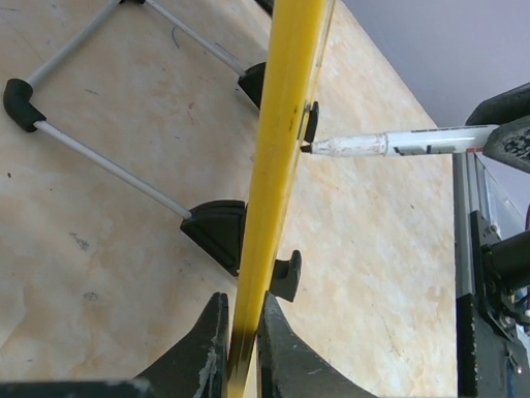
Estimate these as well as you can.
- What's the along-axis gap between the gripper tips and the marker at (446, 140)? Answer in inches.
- around 2.5 inches
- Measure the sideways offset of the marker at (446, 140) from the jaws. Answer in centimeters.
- right by 8.0 centimeters
